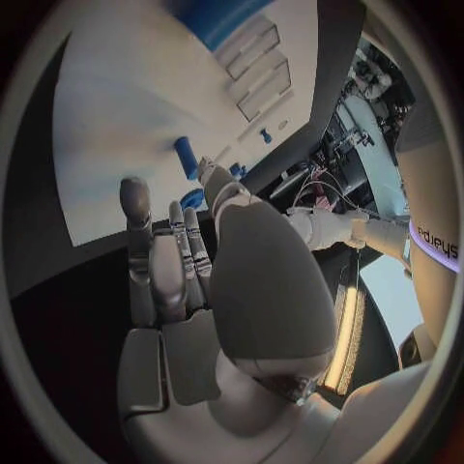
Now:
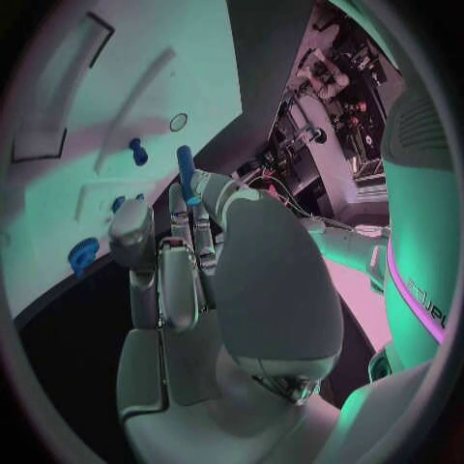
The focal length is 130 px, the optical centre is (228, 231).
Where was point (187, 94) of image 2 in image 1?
[289, 108]
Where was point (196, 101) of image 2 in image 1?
[291, 112]
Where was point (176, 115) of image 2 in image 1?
[282, 118]
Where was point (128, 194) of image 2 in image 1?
[238, 161]
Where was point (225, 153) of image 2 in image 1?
[291, 148]
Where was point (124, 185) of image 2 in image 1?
[241, 153]
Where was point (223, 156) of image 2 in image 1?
[289, 150]
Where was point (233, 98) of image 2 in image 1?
[307, 111]
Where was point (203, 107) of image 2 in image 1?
[292, 116]
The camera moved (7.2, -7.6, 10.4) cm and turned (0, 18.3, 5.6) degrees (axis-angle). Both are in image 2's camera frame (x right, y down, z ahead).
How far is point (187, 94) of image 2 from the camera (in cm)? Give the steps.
In image 1: (289, 108)
Lens distortion: too large to triangulate
Depth by eye: about 9.6 cm
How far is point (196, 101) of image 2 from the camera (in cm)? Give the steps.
In image 1: (291, 112)
Lens distortion: too large to triangulate
Depth by eye: about 11.4 cm
